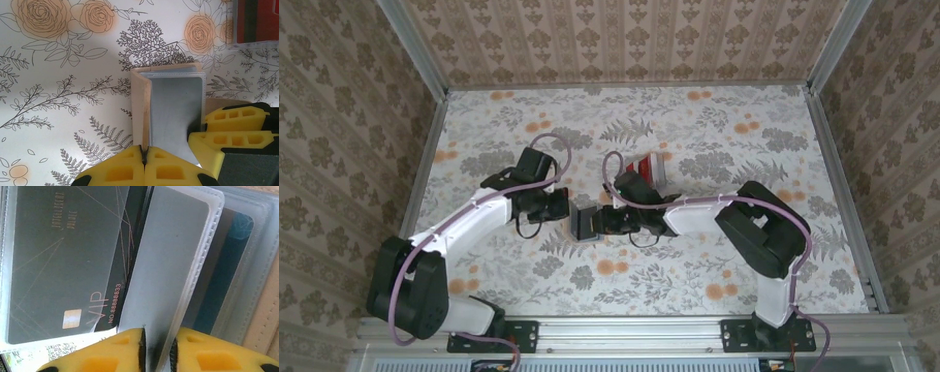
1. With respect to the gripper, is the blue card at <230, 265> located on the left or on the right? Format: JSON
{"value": "right"}
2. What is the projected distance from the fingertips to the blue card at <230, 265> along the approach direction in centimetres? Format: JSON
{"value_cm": 1.3}
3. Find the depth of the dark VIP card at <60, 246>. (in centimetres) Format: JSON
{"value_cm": 9.9}
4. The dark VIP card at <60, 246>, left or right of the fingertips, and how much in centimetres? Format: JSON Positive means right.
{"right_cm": -4.0}
